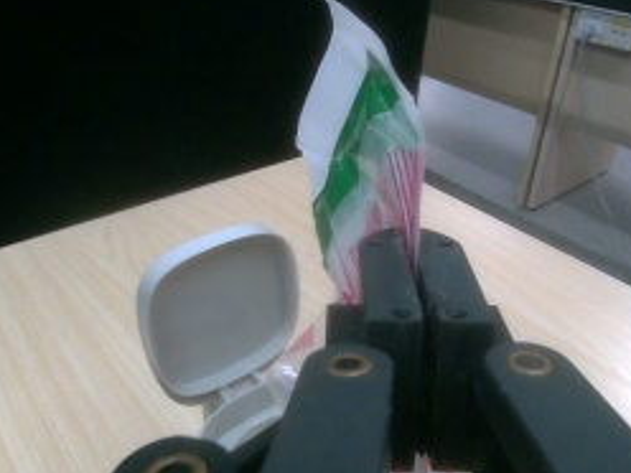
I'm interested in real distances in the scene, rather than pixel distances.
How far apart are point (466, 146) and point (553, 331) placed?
2104 mm

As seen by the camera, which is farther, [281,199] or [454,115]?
[454,115]

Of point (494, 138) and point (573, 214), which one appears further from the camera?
point (494, 138)

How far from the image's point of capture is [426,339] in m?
0.082

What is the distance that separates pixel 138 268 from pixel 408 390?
472 millimetres

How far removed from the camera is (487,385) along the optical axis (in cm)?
6.7

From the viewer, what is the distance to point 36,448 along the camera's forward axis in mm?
358

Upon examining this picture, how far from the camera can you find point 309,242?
21.83 inches

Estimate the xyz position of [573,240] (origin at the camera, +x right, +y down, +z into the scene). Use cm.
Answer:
(88.5, 1.3, 183.5)

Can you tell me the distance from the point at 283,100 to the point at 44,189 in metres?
0.522

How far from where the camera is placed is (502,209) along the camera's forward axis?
78.65 inches

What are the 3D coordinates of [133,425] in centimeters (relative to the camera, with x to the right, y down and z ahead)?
(-11.9, 12.5, 37.3)

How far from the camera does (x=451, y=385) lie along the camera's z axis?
0.254 feet

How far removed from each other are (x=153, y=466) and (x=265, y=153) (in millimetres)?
1230

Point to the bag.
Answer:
[367, 171]

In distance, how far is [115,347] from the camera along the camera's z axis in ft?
1.422

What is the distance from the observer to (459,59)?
6.433 feet

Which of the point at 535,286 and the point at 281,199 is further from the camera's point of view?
the point at 281,199
